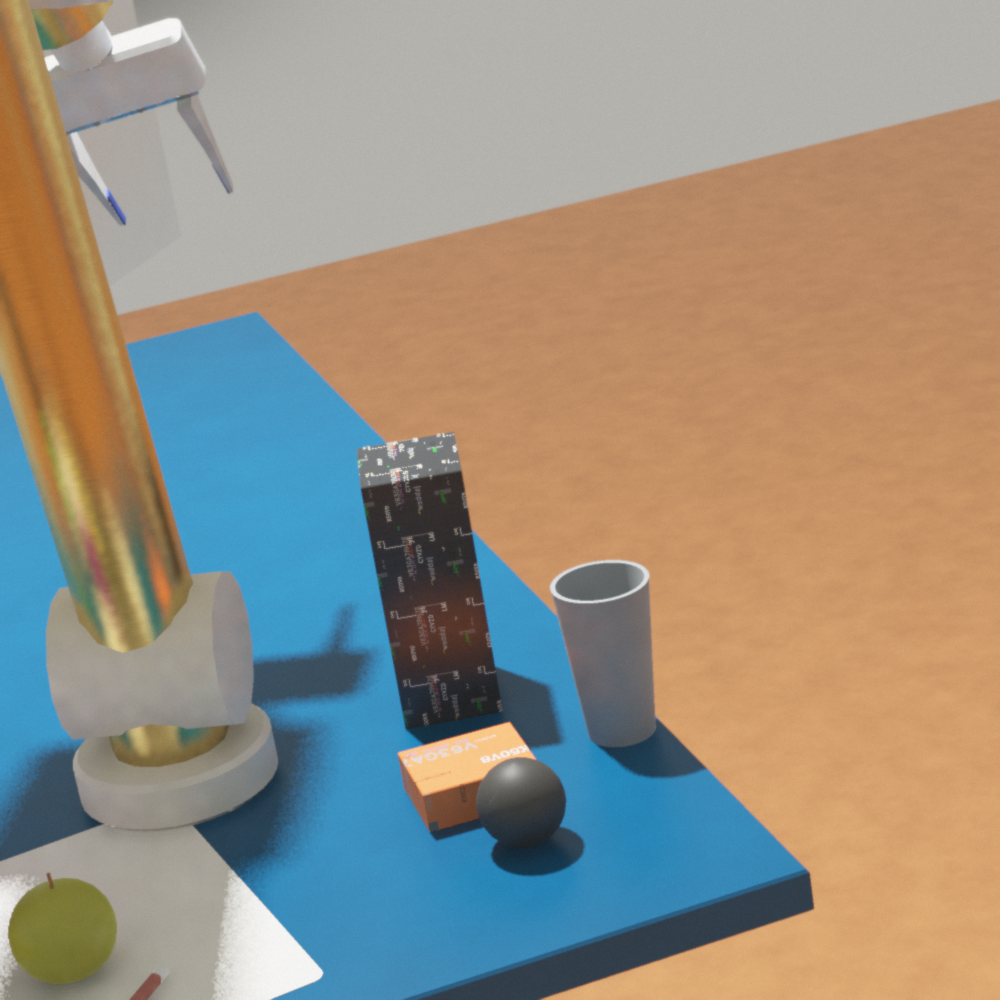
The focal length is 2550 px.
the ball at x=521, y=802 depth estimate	5 ft
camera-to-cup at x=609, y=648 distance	6 ft
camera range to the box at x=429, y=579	6 ft
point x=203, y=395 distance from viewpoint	8 ft
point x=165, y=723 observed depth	6 ft
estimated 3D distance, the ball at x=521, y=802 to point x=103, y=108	2 ft
